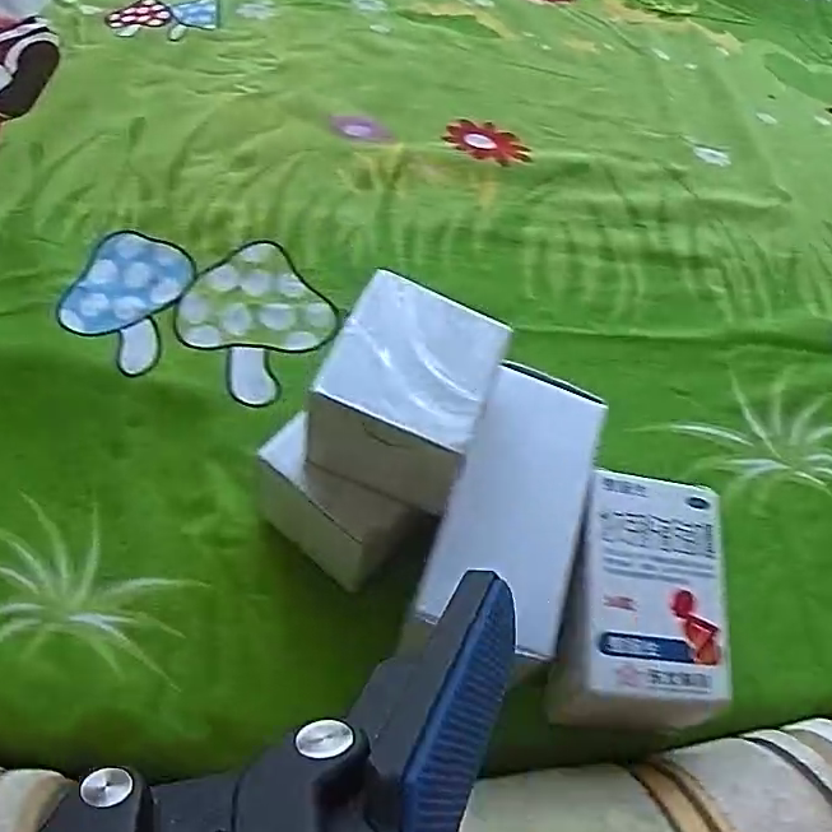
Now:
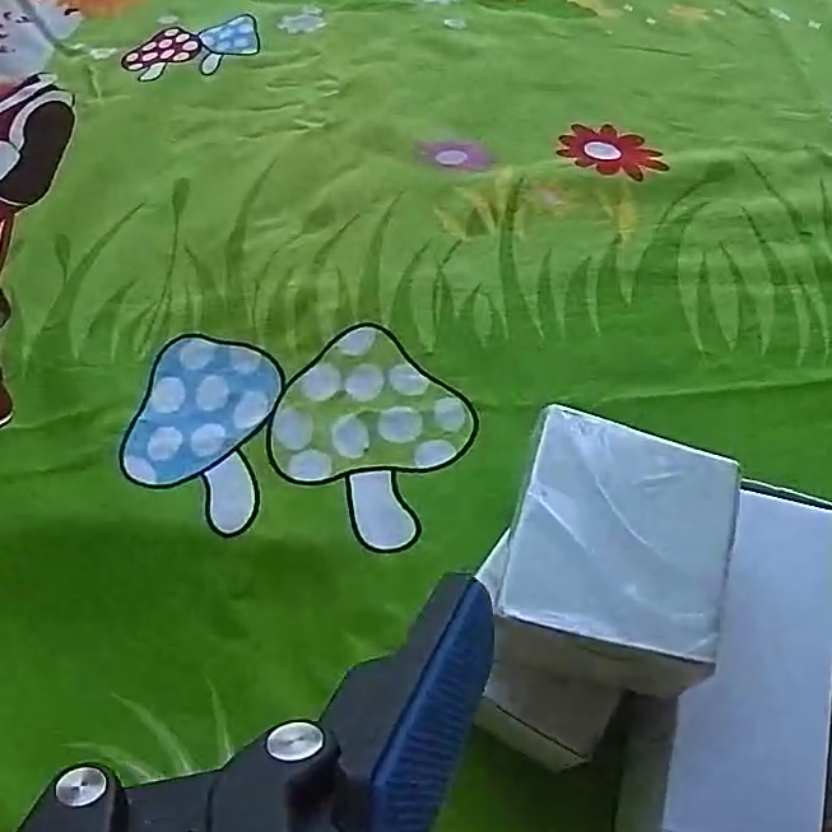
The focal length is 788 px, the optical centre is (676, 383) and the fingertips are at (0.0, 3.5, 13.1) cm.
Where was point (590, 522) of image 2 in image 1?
[394, 348]
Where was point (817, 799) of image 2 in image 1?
[552, 618]
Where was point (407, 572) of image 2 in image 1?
[263, 423]
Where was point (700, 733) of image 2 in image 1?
[461, 544]
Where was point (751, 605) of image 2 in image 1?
[518, 455]
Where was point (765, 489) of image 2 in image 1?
[546, 378]
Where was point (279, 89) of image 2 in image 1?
[228, 60]
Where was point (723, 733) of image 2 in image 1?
[479, 545]
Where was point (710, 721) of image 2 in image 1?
[471, 535]
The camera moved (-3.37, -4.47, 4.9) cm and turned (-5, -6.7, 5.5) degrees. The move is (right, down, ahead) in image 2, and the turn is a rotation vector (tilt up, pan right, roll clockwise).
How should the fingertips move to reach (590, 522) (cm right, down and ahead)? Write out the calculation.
Same point in image 1: (394, 348)
Lens distortion: small
Corrected for the turn = (394, 348) rotated by (5, 6.7, -5.5) degrees = (488, 303)
Parallax in y = 303 - 522 = -219 px
Pixels from centre = 303 - 383 = -80 px
Depth = (focal length * move down - pixels from centre * move ahead) / parallax = (788 * (-4.47) - (-80) * 4.9) / (-219) = (-3522.36 - (-392)) / (-219) = -3130.36 / (-219) = 14.3 cm
Right of the camera = (x - centre x) * depth / focal length = (590 - 676) * 14.3 / 788 = -1.6 cm
Down from the camera = (y - centre y) * depth / focal length = (522 - 383) * 14.3 / 788 = 2.5 cm
From the fingertips = (right, down, depth) - fingertips = (-1.6, 2.5, 14.3) - (0.0, 3.5, 13.1) = (-1.6, -1.0, 1.2) cm
Would closing now pinch that exact spot? maybe
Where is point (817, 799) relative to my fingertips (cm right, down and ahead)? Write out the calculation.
Same point in image 1: (552, 618)
Lens distortion: too large to triangulate
Depth by eye ≈ 14.9 cm
Right of the camera ≈ 3.0 cm
Down from the camera ≈ 8.9 cm
From the fingertips = (right, down, depth) - fingertips = (3.0, 8.9, 14.9) - (0.0, 3.5, 13.1) = (3.0, 5.4, 1.8) cm
Would closing now pinch that exact spot? no
